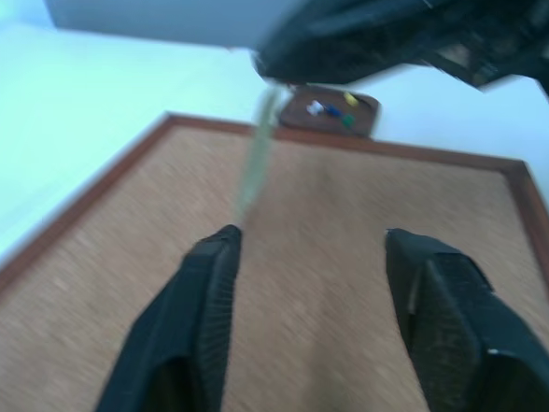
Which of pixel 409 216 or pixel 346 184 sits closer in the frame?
pixel 409 216

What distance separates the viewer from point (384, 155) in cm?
28.3

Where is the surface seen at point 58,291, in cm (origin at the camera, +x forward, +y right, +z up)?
(18.1, -10.6, -4.2)

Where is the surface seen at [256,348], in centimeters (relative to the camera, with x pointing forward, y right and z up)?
(15.9, -0.8, -6.2)

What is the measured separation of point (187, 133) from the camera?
1.012 feet

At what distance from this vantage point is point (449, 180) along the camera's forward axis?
10.12 inches

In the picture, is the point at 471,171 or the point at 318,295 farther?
the point at 471,171

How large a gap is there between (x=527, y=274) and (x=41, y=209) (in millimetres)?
300

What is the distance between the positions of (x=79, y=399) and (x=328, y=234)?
14.1 cm

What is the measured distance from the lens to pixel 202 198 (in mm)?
240

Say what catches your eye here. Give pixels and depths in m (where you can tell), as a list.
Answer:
- tray (290,113): 0.339 m
- pushpins (332,110): 0.342 m
- green note (254,166)

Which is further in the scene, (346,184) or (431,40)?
(346,184)

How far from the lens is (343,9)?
0.104m

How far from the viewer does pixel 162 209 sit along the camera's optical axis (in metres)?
0.231

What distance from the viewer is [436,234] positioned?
8.44 inches

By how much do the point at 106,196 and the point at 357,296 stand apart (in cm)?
16.9

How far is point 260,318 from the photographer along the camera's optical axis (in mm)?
170

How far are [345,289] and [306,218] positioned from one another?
0.056 metres
